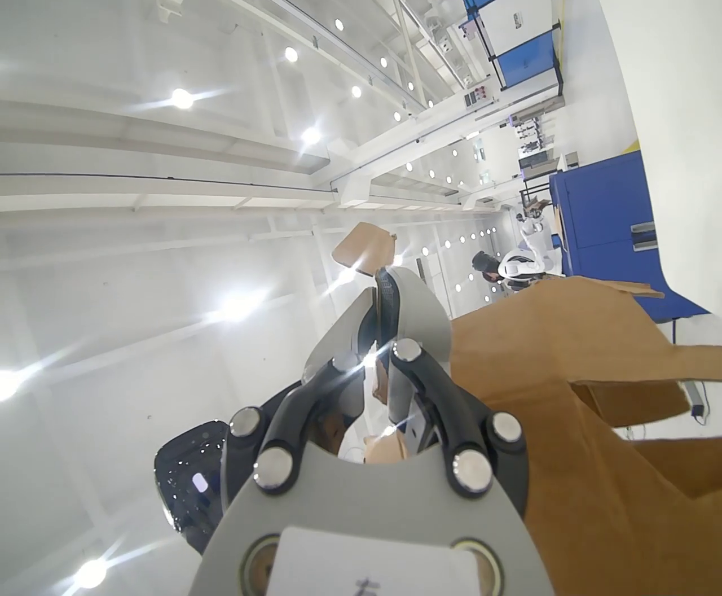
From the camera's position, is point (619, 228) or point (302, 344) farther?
point (302, 344)

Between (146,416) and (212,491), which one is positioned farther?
(146,416)

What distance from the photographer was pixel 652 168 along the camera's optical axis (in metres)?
0.469

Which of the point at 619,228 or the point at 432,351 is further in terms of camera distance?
the point at 619,228

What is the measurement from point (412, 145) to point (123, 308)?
508.1 cm

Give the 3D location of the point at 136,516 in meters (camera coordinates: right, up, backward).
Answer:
(-2.537, -2.424, -2.484)

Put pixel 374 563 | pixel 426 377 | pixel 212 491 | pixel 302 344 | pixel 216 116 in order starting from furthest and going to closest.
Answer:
pixel 302 344 → pixel 216 116 → pixel 212 491 → pixel 426 377 → pixel 374 563

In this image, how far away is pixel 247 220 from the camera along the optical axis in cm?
417.7

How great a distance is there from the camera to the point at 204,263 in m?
3.624

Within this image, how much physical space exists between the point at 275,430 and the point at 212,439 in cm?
57.4

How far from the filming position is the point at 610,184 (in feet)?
3.370

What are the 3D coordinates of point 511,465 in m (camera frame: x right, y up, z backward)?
(0.032, -0.043, -0.063)

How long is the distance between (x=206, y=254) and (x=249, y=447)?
4313 mm

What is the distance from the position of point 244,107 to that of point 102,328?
128.61 inches

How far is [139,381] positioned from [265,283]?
2014 millimetres

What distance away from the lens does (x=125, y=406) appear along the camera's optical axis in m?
2.715

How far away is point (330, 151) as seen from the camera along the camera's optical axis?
5084 millimetres

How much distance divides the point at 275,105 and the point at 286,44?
1.135 m

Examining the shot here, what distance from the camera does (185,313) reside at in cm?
336.1

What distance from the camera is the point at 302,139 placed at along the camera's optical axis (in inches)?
175.89

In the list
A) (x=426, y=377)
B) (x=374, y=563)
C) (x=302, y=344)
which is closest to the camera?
(x=374, y=563)

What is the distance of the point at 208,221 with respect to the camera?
3731 mm

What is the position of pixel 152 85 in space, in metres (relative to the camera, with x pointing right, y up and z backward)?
(-2.487, 2.215, -2.701)
